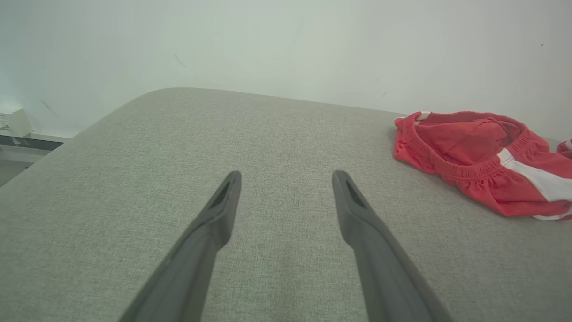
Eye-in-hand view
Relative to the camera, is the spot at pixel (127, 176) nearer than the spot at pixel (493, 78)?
yes
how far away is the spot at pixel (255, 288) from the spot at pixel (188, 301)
13.1 cm
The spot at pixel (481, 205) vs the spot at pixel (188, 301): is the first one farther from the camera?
yes
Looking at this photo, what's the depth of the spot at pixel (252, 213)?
21.9 cm
